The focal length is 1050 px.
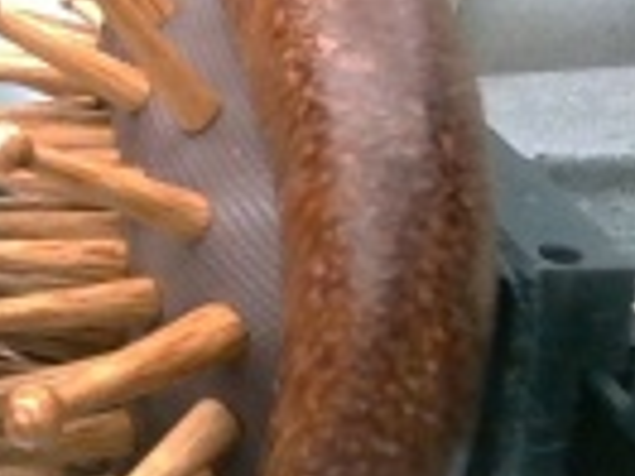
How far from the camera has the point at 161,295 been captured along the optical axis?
3.52 inches

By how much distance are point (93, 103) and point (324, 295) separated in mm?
45

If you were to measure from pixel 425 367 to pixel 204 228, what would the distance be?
0.077ft

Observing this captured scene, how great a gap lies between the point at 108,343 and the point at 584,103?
59.46 inches

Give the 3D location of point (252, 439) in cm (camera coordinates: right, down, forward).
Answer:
(-0.5, 1.5, 8.2)

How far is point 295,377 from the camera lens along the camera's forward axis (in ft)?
0.23

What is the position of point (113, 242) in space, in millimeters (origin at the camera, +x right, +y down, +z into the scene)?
(-18, 1, 93)

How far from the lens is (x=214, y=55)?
0.09 metres

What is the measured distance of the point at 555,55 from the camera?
1.64 m

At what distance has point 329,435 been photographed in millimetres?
70

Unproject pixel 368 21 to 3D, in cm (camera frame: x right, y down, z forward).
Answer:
(0.3, -1.5, 7.4)

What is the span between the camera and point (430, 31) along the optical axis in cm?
7.5

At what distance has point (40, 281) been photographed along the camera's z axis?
0.09 metres

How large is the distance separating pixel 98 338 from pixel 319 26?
35mm

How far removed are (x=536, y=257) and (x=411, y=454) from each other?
2.3 cm

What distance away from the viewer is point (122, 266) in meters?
0.09

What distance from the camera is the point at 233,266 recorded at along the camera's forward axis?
0.273ft
